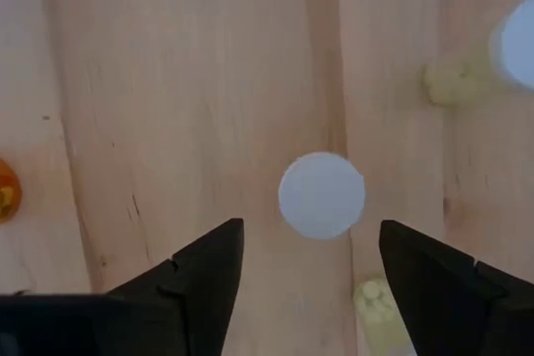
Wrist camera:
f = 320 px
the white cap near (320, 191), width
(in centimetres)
Maybe 2.7 centimetres.
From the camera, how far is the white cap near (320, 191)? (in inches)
It's about 4.1 inches away.
